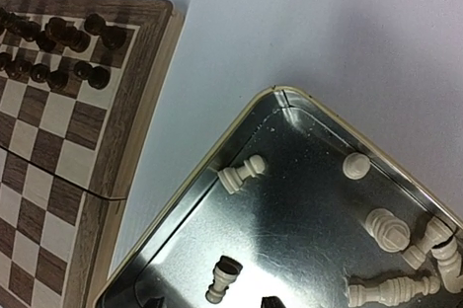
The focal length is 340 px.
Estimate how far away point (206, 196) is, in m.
0.22
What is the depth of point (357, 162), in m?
0.17
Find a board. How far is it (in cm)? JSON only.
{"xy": [41, 159], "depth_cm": 23.9}
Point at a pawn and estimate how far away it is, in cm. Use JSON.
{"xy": [233, 178], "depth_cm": 20.4}
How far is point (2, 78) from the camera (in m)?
0.27
